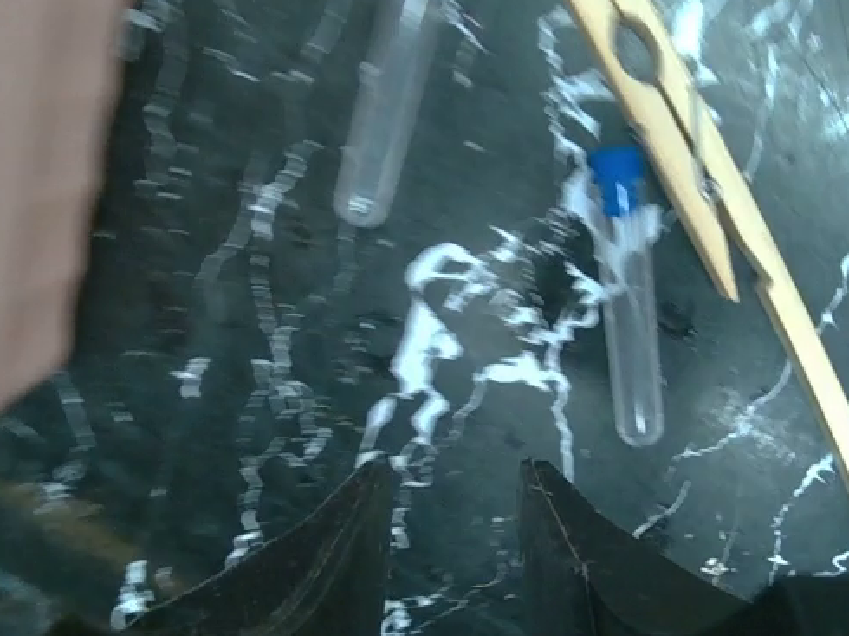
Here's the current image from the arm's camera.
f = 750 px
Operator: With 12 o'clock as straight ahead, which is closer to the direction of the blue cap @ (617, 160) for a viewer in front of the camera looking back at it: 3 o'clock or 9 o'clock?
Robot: 9 o'clock
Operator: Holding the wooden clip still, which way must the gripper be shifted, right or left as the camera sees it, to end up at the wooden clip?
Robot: right
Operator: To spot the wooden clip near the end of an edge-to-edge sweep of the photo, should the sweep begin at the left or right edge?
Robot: left
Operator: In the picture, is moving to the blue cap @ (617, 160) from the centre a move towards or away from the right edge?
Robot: towards
